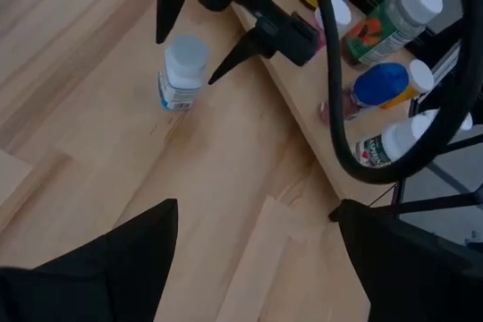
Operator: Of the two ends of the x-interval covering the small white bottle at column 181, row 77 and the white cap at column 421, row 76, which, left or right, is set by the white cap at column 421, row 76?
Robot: right
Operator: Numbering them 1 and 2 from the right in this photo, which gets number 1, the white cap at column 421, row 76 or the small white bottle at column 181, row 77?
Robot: the white cap
